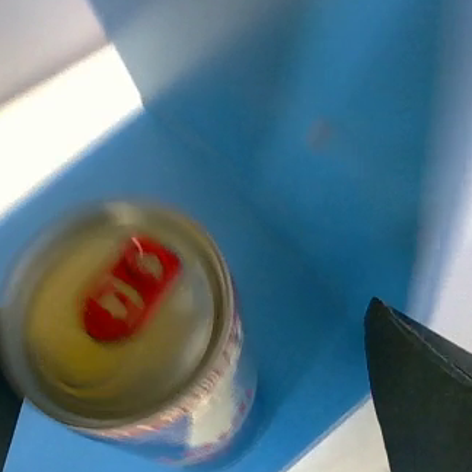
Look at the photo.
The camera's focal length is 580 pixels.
Where does the can at (x=121, y=328) sit, left or right, with respect to the gripper? Answer in a sentence.

I'd say left.

Tell me the distance between the camera and the can at (x=121, y=328). No need to be exact. Answer in a sentence.

It's about 13 cm away.

